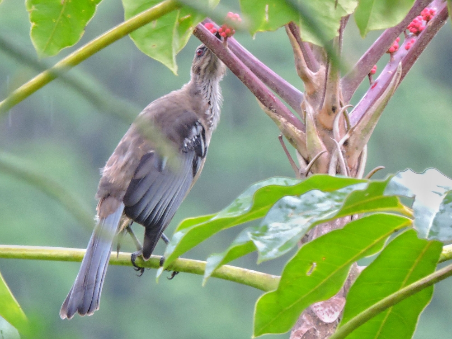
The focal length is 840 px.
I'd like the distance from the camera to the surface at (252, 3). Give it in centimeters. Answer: It's roughly 100.4cm from the lens.
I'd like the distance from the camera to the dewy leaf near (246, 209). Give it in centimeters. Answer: It's roughly 81.8cm from the lens.
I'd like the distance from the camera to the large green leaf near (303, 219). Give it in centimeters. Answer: It's roughly 78.4cm from the lens.
